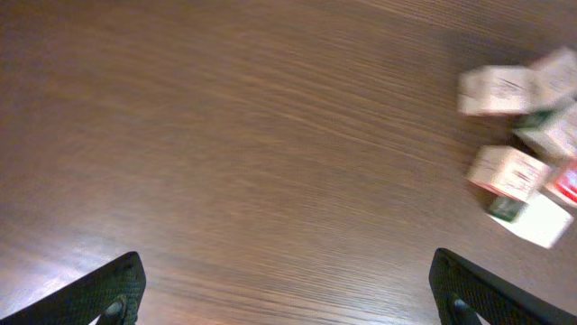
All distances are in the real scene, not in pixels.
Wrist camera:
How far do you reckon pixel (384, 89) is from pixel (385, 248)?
130 millimetres
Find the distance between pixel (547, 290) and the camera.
248 millimetres
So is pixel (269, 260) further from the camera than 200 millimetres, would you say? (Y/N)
Y
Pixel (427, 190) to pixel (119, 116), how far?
256 millimetres
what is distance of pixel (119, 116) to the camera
232 millimetres
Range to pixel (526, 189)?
210 millimetres
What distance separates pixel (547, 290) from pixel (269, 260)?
240 millimetres
